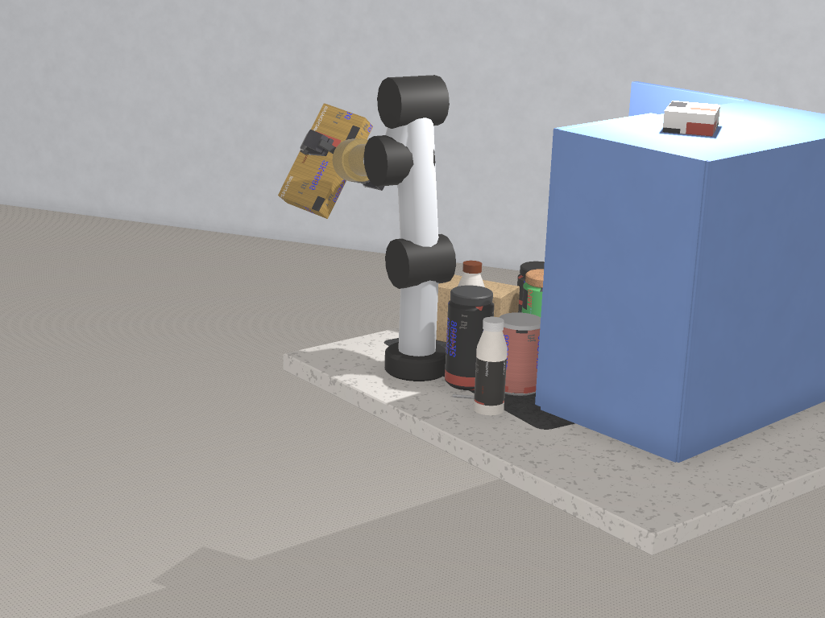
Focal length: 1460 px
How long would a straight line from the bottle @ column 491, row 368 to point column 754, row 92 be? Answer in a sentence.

As the crow flies, the bottle @ column 491, row 368 to point column 754, row 92 is 2.88 metres.

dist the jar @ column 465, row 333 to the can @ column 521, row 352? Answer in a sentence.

The straight-line distance between the jar @ column 465, row 333 and the can @ column 521, row 352 is 0.09 metres.

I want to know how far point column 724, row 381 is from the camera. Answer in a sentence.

From the lens, point column 724, row 381 is about 2.01 metres away.

